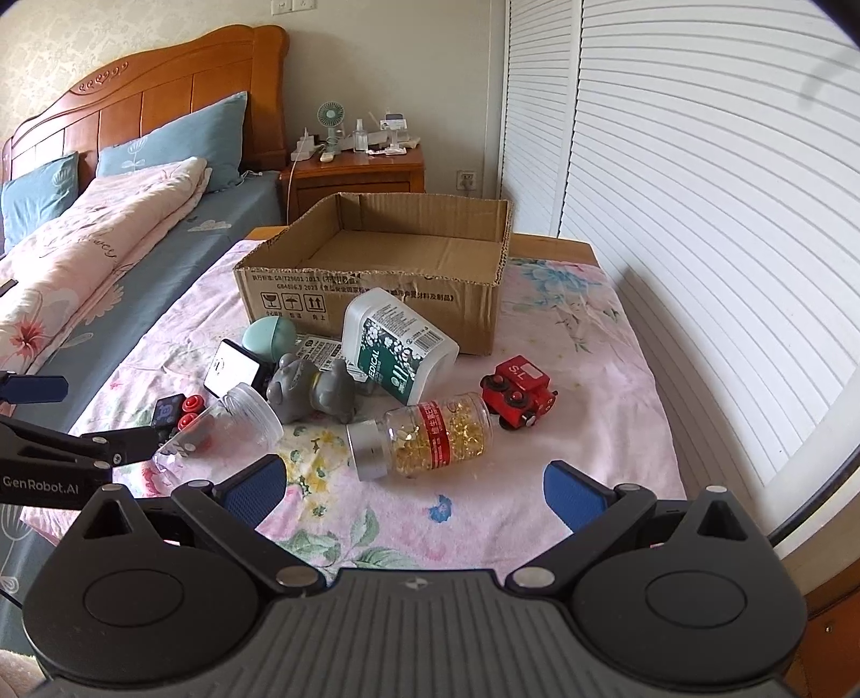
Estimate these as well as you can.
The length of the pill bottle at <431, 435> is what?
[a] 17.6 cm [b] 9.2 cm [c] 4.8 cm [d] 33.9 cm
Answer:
[b]
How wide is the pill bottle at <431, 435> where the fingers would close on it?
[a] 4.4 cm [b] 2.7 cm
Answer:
[a]
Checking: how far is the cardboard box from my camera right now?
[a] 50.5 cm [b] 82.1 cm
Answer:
[a]
